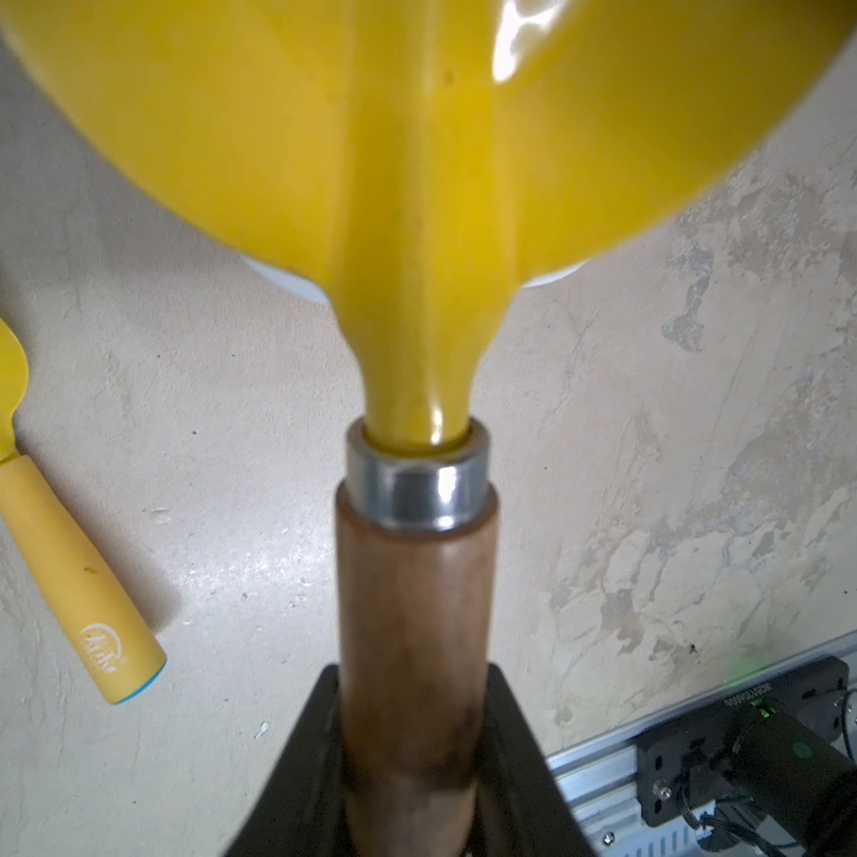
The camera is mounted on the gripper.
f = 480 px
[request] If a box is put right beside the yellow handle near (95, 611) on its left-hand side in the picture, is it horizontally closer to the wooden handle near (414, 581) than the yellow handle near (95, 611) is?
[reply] no
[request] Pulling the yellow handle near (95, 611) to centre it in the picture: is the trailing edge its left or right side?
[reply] left
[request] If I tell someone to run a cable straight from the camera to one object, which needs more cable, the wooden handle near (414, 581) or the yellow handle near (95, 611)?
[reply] the yellow handle
